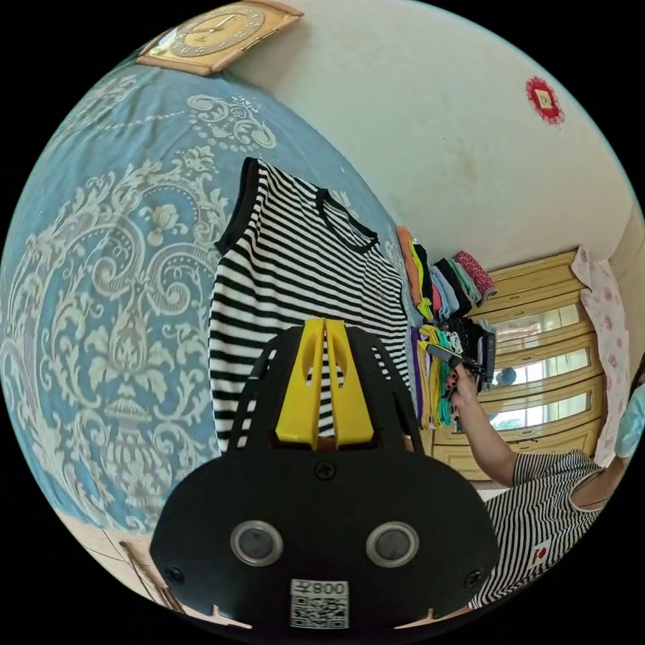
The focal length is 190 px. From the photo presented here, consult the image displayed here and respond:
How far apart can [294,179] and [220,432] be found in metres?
0.52

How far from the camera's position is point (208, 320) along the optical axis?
8.41 inches

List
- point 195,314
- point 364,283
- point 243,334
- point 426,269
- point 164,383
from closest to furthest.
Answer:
point 164,383, point 195,314, point 243,334, point 364,283, point 426,269

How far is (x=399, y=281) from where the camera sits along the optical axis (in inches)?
30.52

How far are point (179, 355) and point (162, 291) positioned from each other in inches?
3.09

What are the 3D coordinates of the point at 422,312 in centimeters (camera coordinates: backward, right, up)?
(-100.6, 55.4, 9.9)

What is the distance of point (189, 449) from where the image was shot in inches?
6.16

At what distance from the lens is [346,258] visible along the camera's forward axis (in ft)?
1.64

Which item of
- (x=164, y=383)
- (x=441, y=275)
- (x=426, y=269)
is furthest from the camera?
(x=441, y=275)

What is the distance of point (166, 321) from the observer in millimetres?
172

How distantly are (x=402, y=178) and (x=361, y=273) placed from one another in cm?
77.0

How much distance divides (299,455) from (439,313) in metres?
1.59

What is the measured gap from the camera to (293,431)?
0.207 ft

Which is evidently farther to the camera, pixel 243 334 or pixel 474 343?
pixel 474 343

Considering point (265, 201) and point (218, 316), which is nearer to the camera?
point (218, 316)

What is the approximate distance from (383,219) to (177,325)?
1.04m

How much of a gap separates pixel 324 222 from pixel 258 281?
28.6 centimetres

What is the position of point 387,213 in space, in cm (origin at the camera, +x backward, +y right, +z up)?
(-99.2, 37.3, 70.2)

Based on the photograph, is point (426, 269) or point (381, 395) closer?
point (381, 395)

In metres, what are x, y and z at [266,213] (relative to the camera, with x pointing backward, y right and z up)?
(-0.306, -0.111, 0.214)

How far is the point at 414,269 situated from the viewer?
965 mm

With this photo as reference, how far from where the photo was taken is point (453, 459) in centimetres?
147.7

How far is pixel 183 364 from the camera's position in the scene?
0.590ft
